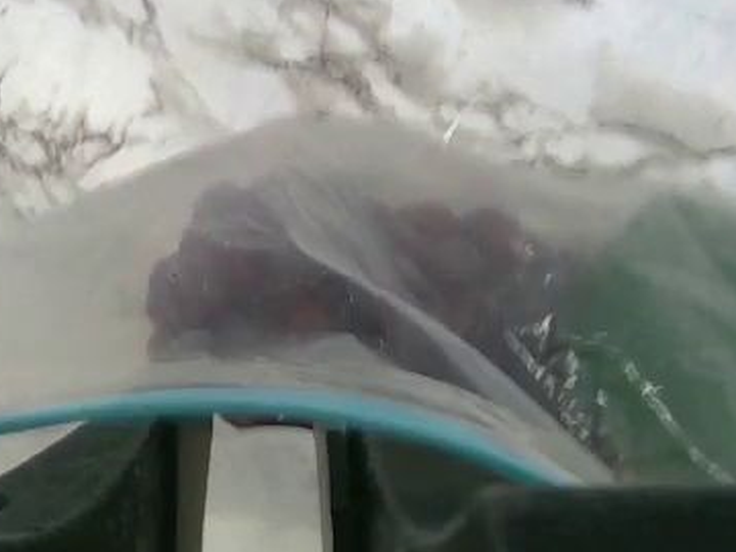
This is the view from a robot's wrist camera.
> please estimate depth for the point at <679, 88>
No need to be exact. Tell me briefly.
Somewhere near 286 mm.
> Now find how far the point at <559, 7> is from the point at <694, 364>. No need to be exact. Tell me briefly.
About 139 mm apart.
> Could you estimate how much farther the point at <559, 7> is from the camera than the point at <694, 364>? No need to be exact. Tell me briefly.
42 mm more distance.
